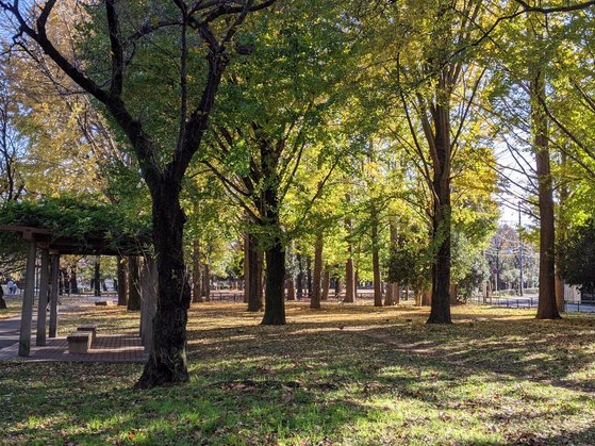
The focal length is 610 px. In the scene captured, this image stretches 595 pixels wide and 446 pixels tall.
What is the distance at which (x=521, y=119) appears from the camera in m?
18.2

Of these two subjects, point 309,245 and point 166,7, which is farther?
point 309,245

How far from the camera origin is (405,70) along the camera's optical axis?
17451 millimetres

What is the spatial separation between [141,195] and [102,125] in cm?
872

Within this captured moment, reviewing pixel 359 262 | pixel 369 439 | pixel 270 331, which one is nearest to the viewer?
pixel 369 439

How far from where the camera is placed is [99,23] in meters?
13.5

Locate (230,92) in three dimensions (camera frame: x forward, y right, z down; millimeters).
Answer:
(15253, -1669, -3258)

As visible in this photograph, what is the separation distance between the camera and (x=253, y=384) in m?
8.64

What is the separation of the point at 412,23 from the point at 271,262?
1010cm

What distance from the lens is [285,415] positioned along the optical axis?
667cm

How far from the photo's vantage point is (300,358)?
12.1 m

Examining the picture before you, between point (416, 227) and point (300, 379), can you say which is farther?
point (416, 227)

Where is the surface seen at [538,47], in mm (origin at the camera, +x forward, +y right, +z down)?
(12424, 4891, -3571)

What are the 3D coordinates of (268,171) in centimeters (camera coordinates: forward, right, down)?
(1907, -89, -159)

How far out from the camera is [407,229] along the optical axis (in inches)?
1294

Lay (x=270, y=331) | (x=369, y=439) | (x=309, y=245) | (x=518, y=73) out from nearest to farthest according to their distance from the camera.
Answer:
(x=369, y=439) < (x=518, y=73) < (x=270, y=331) < (x=309, y=245)

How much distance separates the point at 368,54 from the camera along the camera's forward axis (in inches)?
618

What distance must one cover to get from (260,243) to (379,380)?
32.9ft

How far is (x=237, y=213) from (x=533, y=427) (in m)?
15.8

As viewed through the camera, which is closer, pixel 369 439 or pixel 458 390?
pixel 369 439

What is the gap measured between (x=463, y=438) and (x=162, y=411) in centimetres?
331

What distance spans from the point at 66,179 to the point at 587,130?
20417 millimetres

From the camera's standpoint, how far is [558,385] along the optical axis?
936cm
